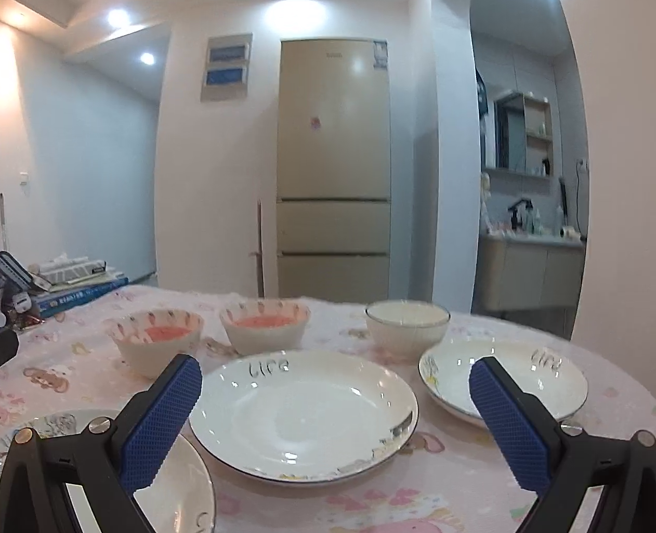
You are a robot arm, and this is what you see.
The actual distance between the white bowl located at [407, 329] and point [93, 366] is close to 41 centimetres.
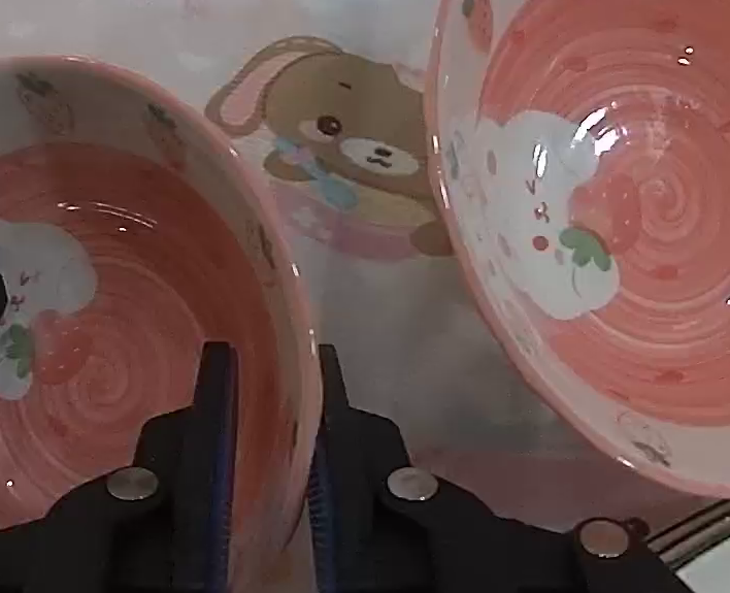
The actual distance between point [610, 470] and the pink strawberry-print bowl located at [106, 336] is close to 13 centimetres.
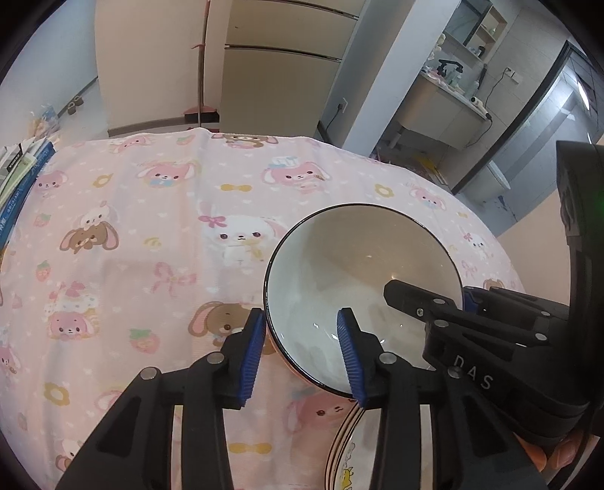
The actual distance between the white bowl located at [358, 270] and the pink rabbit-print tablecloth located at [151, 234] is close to 20 centimetres.
